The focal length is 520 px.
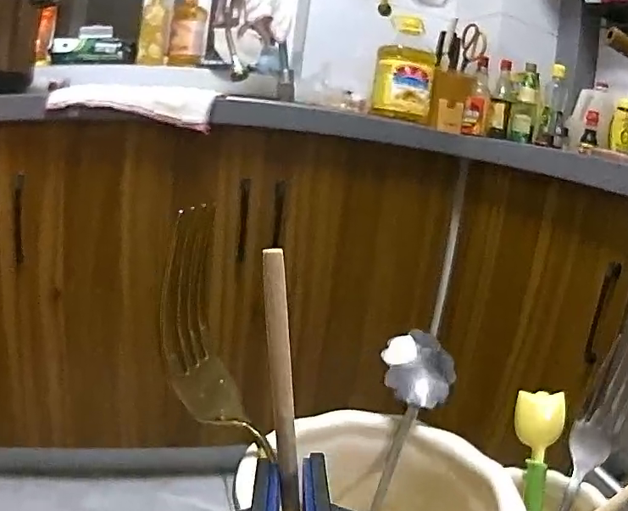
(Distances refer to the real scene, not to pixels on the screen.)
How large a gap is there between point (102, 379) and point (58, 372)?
8.8 cm

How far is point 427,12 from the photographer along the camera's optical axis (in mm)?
1482

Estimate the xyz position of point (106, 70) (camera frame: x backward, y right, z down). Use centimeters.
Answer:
(-128.3, -54.8, -52.2)

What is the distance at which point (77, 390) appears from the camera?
925mm

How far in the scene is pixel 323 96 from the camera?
133.7cm

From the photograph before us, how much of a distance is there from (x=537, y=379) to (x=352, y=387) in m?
0.438

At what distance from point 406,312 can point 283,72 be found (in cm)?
69.0

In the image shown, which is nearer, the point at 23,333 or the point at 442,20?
the point at 23,333

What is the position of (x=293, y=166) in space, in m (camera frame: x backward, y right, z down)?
(-0.940, -0.036, -0.161)

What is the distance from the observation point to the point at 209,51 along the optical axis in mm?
1411

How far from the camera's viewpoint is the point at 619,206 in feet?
2.121

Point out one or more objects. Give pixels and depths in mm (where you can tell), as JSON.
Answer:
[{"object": "wooden stick", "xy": [280, 372]}, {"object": "tall cream holder", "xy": [446, 508], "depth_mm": 158}, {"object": "tulip utensil", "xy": [539, 431], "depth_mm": 205}]

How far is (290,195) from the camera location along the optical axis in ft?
3.124

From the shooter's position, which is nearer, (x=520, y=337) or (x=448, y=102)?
(x=520, y=337)

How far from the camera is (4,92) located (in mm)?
870

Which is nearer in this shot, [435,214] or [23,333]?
[23,333]

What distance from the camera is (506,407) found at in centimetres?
85.7

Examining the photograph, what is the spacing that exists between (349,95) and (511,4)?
1.828ft
